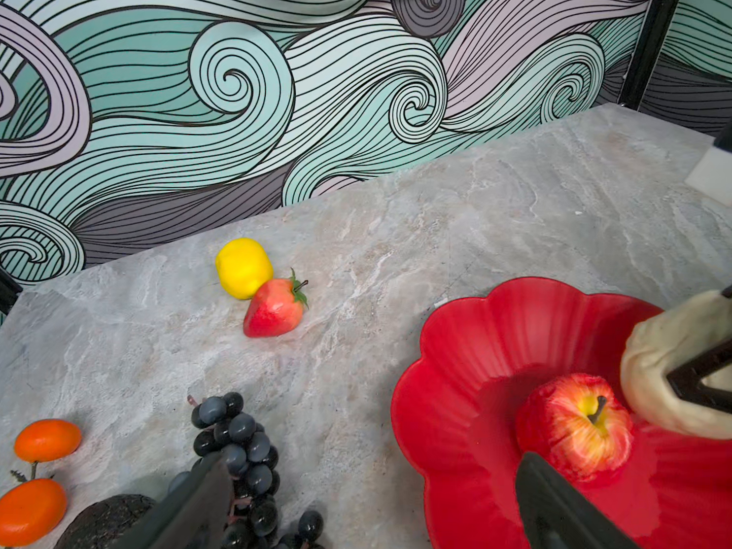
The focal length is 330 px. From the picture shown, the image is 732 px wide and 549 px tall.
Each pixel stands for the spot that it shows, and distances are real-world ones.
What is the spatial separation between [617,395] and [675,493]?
0.065 m

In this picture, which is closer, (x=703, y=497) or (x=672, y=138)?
(x=703, y=497)

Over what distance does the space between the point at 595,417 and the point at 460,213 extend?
0.326 meters

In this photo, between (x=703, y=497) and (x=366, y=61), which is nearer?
(x=703, y=497)

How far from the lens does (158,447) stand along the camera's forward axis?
312mm

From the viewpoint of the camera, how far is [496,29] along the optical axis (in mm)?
546

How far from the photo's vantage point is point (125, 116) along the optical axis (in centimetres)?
45.7

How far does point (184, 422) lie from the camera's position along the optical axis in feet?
1.072

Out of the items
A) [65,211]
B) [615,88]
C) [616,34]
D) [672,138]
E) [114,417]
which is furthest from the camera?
[615,88]

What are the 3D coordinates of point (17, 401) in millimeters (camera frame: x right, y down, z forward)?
(-389, 133, 378)

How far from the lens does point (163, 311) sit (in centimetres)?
44.1

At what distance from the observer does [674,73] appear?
0.608m

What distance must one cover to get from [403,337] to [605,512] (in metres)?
0.200

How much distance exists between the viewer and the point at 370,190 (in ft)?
1.861

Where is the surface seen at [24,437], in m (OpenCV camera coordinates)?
(-0.301, 0.135, 0.298)

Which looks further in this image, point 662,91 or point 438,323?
point 662,91

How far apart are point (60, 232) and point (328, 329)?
0.465 m

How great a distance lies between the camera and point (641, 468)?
0.782ft

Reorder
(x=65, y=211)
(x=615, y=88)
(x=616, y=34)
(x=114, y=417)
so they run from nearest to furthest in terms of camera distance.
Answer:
(x=114, y=417) → (x=65, y=211) → (x=616, y=34) → (x=615, y=88)

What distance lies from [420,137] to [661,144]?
397mm

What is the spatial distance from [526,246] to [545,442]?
0.260 m

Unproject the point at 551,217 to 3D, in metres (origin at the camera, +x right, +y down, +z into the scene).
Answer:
(0.256, -0.073, 0.452)

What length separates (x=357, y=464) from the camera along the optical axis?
0.900 ft
